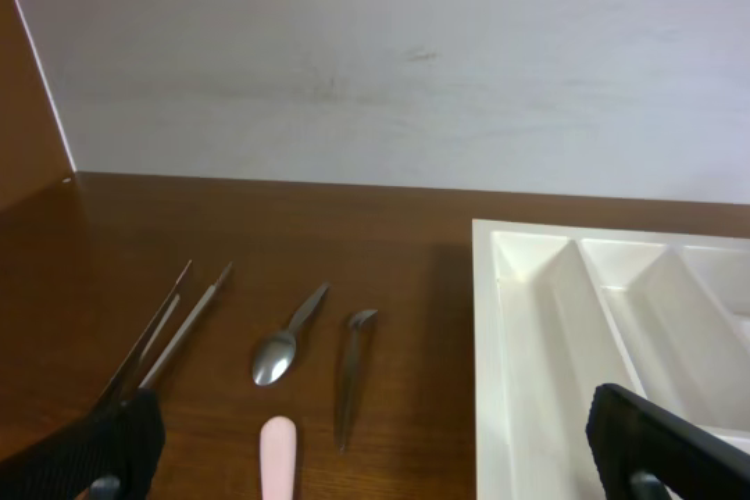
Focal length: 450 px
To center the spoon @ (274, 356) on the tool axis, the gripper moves 7.8 cm to the left and 14.6 cm down.
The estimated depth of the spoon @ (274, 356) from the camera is 33.5 cm.
